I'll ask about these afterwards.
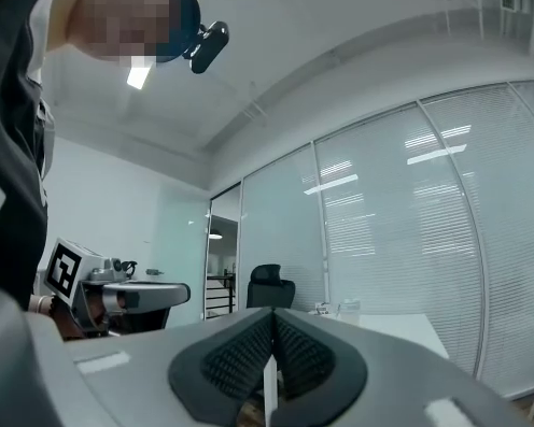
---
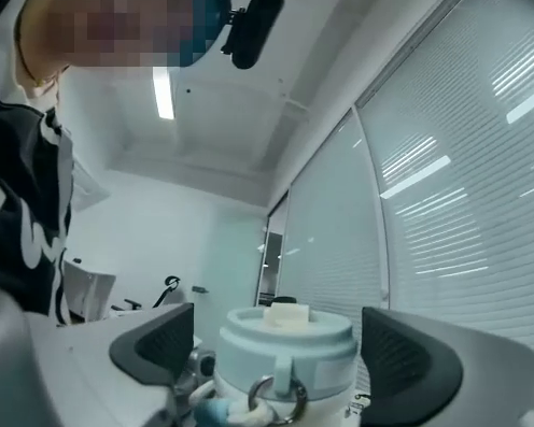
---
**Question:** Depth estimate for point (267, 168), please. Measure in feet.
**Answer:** Somewhere near 10.2 ft.

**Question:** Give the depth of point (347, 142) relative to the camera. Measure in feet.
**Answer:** 3.2 ft or so.

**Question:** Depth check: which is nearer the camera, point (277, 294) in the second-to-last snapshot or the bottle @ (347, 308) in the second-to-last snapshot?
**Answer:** Going with the bottle @ (347, 308) in the second-to-last snapshot.

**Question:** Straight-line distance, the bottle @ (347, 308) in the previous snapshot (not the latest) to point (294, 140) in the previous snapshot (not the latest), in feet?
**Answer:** Straight line: 5.7 ft.

